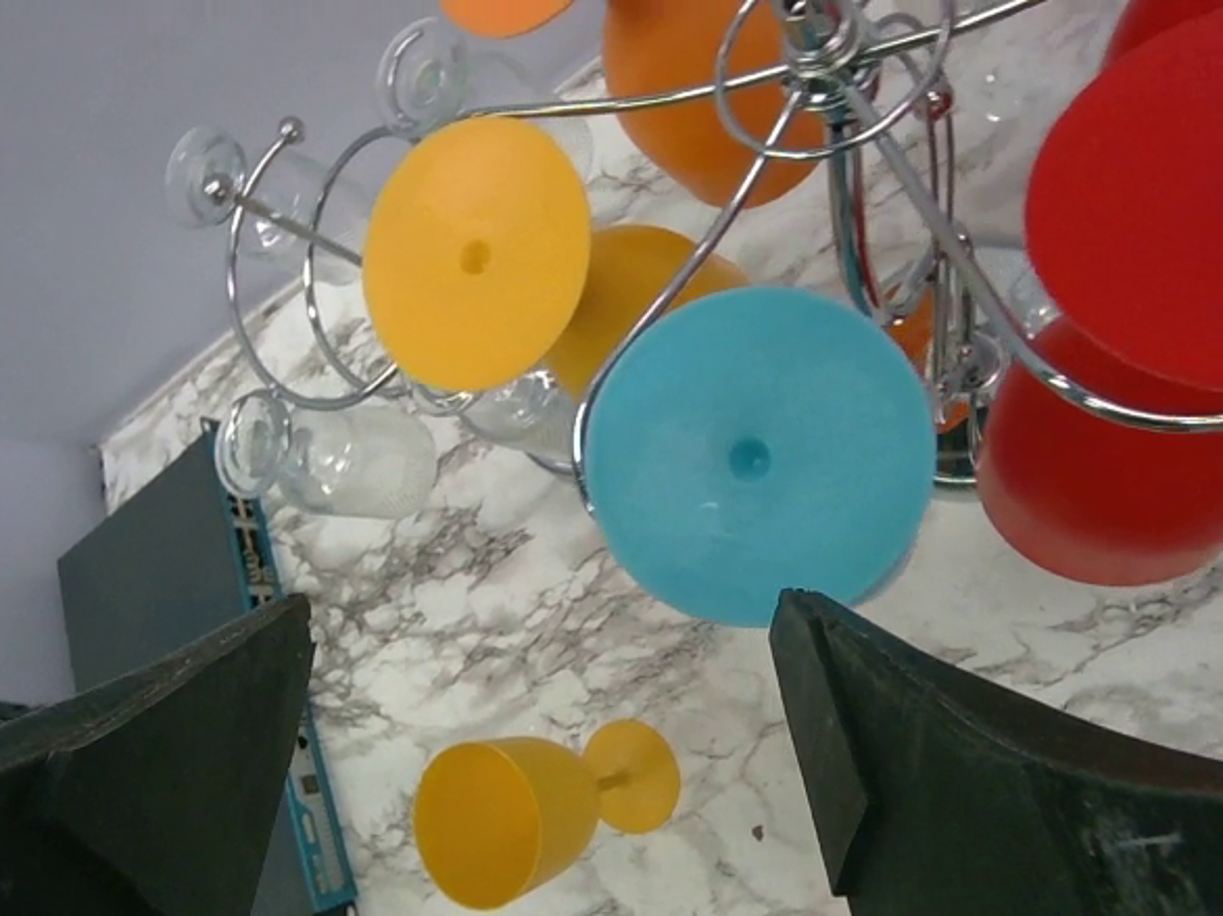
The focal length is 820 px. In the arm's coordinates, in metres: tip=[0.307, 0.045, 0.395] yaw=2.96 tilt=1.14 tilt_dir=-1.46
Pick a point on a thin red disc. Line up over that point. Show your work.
Thin red disc: pixel (1136, 178)
Going straight down, the gripper lands at: (928, 638)
Error right in the picture ~ 0.099 m
Error up in the picture ~ 0.075 m
Picture right, in the arm's axes = (cos(yaw), sin(yaw)) = (cos(2.96), sin(2.96)) = (-0.984, 0.181)
Picture up, in the arm's axes = (-sin(yaw), cos(yaw)) = (-0.181, -0.984)
Move = error right * picture right + error up * picture up = 0.099 * (-0.984, 0.181) + 0.075 * (-0.181, -0.984) = (-0.111, -0.056) m
Goal = tip + move = (0.307, 0.045) + (-0.111, -0.056) = (0.196, -0.011) m
Length of the move = sqrt((-0.111)**2 + (-0.056)**2) = 0.124 m
Lined up to begin with (within 0.02 m)? 0.124 >= 0.02, so no
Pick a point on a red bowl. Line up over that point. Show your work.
Red bowl: pixel (1102, 501)
Going straight down, the gripper lands at: (928, 638)
Error right in the picture ~ 0.089 m
Error up in the picture ~ 0.034 m
Picture right, in the arm's axes = (cos(yaw), sin(yaw)) = (cos(2.96), sin(2.96)) = (-0.984, 0.181)
Picture up, in the arm's axes = (-sin(yaw), cos(yaw)) = (-0.181, -0.984)
Move = error right * picture right + error up * picture up = 0.089 * (-0.984, 0.181) + 0.034 * (-0.181, -0.984) = (-0.094, -0.017) m
Goal = tip + move = (0.307, 0.045) + (-0.094, -0.017) = (0.213, 0.028) m
Length of the move = sqrt((-0.094)**2 + (-0.017)**2) = 0.096 m
Lined up to begin with (within 0.02 m)? 0.096 >= 0.02, so no
